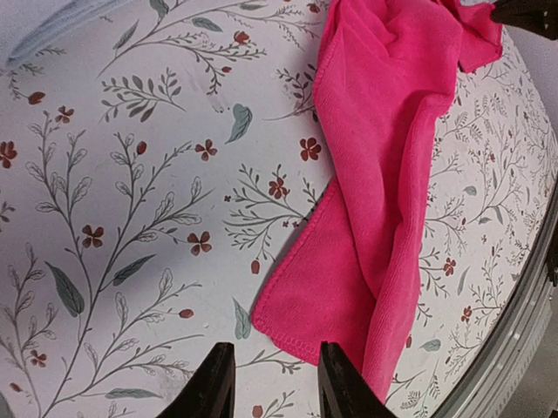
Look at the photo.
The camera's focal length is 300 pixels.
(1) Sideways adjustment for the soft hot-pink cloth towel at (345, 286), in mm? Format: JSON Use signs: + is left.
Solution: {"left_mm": -46}
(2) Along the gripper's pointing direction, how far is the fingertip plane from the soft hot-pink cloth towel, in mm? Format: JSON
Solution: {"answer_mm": 85}
